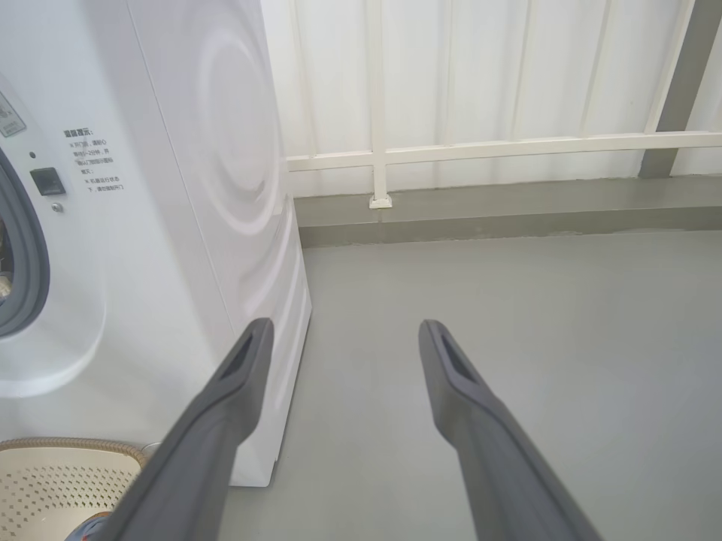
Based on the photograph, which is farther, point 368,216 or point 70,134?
point 368,216

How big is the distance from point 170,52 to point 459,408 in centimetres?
36.3

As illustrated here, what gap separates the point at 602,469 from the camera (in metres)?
0.520

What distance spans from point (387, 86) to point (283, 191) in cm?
65.3

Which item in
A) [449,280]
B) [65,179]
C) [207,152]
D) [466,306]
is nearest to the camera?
[65,179]

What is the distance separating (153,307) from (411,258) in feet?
2.708

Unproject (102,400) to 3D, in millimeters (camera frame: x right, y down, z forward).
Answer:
(-306, 153, 403)

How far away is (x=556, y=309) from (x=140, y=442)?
0.829 metres

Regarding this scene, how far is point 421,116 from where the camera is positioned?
1.173m

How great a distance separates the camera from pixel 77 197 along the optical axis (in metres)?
0.281

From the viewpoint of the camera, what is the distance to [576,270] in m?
0.957

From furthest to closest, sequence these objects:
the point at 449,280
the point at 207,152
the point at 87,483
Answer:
the point at 449,280 > the point at 87,483 > the point at 207,152

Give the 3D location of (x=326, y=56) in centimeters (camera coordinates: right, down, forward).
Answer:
(-10.4, -61.4, 110.3)

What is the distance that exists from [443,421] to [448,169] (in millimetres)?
1330

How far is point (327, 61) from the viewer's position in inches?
43.64

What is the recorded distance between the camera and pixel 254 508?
1.618ft

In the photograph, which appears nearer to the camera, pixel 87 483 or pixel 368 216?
pixel 87 483

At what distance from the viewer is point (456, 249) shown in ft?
3.627

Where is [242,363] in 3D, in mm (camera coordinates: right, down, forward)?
(-29, 23, 88)

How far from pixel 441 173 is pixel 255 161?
94.1 centimetres

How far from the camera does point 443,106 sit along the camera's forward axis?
3.786 feet

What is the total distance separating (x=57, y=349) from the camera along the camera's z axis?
38.6cm

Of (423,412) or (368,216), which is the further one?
(368,216)
